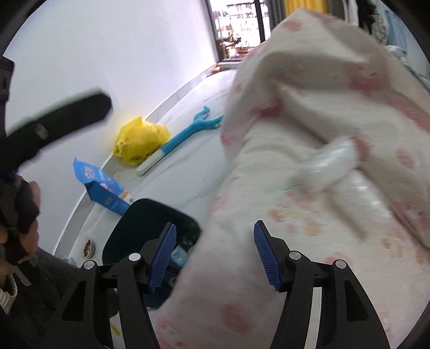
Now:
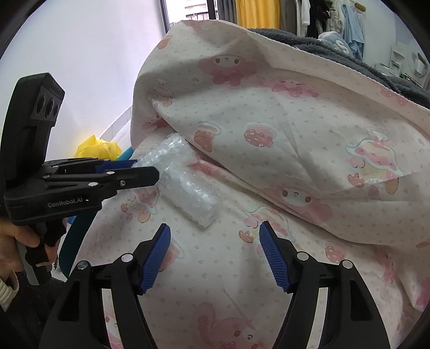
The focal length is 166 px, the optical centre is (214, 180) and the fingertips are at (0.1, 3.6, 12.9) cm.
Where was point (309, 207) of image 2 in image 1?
[419, 220]
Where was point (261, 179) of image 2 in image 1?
[399, 194]
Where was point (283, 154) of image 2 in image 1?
[419, 178]
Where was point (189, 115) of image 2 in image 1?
[338, 116]
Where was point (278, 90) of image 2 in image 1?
[407, 117]
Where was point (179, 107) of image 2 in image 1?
[319, 103]
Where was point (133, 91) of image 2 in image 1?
[257, 68]
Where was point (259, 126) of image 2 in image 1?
[404, 149]
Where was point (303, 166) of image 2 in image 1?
[426, 189]
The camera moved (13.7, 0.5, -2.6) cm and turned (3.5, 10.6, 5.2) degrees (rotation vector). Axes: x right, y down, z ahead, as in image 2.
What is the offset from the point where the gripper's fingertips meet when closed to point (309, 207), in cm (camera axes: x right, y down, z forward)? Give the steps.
Match in image 1: (419, 220)
Lens distortion: too large to triangulate
Depth ≈ 12.9 cm
Right of the camera ≈ 8.5 cm
Down from the camera ≈ 2.4 cm
From the fingertips = (right, down, depth) - fingertips = (8.5, 2.4, 12.9) - (0.1, 3.6, 12.9) = (8.4, -1.2, 0.0) cm
Would the fingertips close on that exact spot? no
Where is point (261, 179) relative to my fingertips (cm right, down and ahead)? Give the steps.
Match in image 1: (399, 194)
Lens distortion: too large to triangulate
Depth ≈ 14.8 cm
Right of the camera = (x - centre x) · depth / focal length = (261 - 214) · 14.8 / 166 = 4.2 cm
Down from the camera = (y - centre y) · depth / focal length = (179 - 180) · 14.8 / 166 = -0.1 cm
From the fingertips = (right, down, depth) - fingertips = (4.2, -0.1, 14.8) - (0.1, 3.6, 12.9) = (4.1, -3.7, 1.9) cm
Would the fingertips close on that exact spot? no
